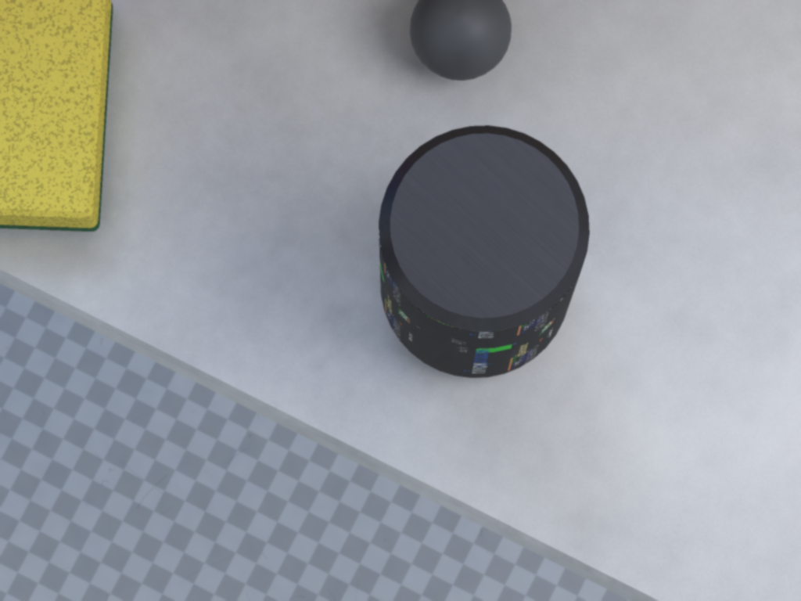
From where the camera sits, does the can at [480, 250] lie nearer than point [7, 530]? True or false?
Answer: true
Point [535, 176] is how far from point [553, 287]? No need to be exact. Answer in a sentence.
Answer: The vector from point [553, 287] to point [535, 176] has a length of 40 mm.
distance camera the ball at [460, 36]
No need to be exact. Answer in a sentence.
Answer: The image puts the ball at [460, 36] at a depth of 993 mm.
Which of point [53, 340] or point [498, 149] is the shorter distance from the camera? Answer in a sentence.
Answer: Of point [53, 340] and point [498, 149], the camera is closer to point [498, 149].
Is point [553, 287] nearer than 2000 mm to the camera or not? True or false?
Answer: true
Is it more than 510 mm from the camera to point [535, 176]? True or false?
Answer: true
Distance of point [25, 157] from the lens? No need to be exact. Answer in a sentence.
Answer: The image puts point [25, 157] at a depth of 995 mm.
